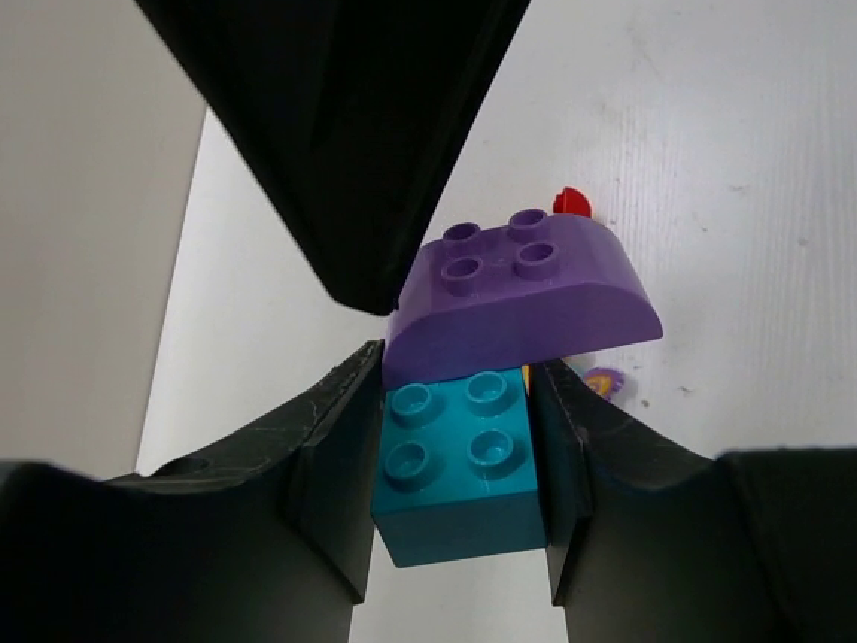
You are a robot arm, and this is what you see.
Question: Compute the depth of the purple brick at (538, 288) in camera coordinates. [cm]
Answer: 12 centimetres

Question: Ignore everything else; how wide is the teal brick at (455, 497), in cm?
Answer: 3 centimetres

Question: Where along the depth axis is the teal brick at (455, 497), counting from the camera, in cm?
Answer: 11 centimetres

